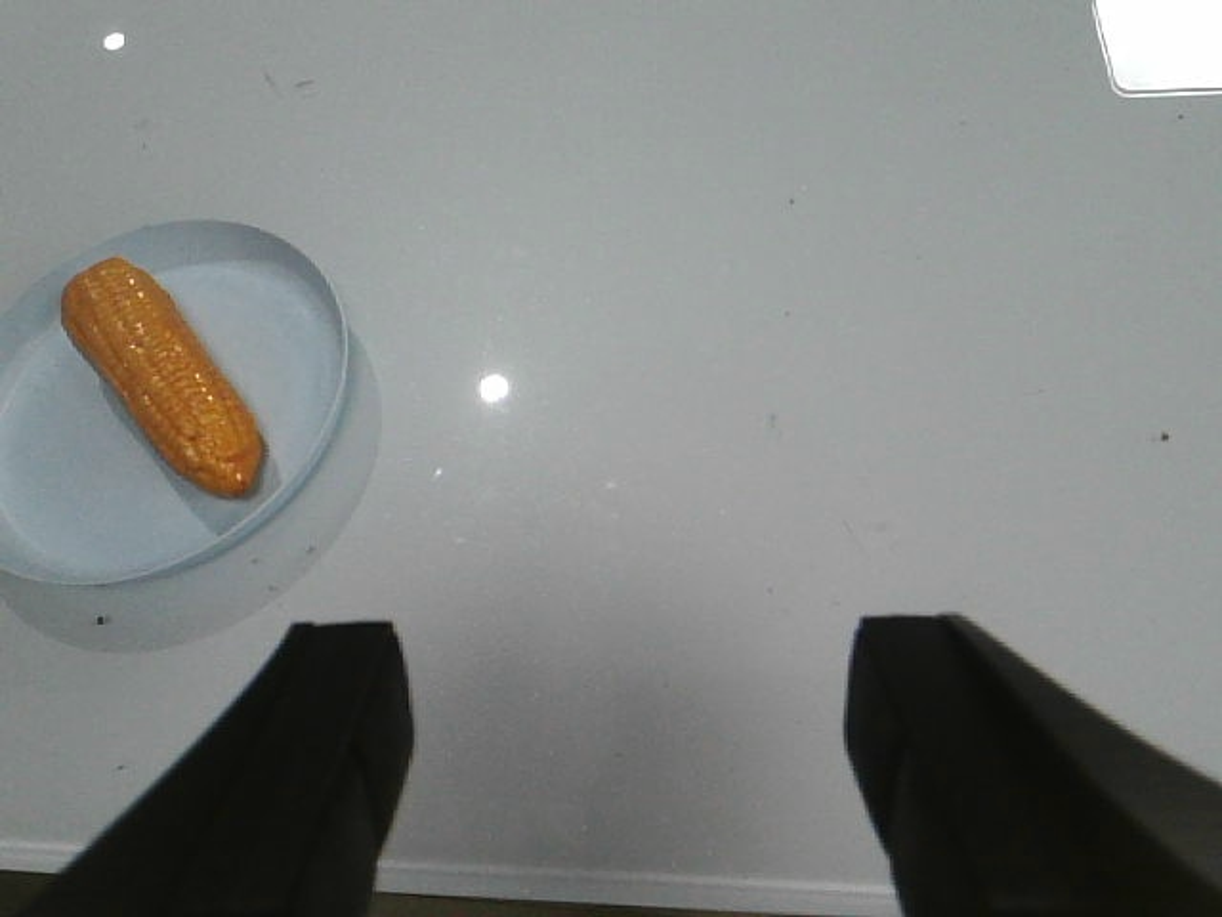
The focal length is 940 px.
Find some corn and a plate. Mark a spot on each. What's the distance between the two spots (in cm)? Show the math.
Corn: pixel (121, 319), depth ≈ 40.3 cm
Plate: pixel (96, 511), depth ≈ 40.9 cm
Offset in the image plane ≈ 8.3 cm
Depth offset = 40.9 - 40.3 = 0.6 cm
Total distance = √(offset in the image plane² + depth offset²) = √(8.3² + 0.6²) = 8.3 cm
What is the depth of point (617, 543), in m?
0.377
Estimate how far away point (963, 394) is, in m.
0.390
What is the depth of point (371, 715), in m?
0.097
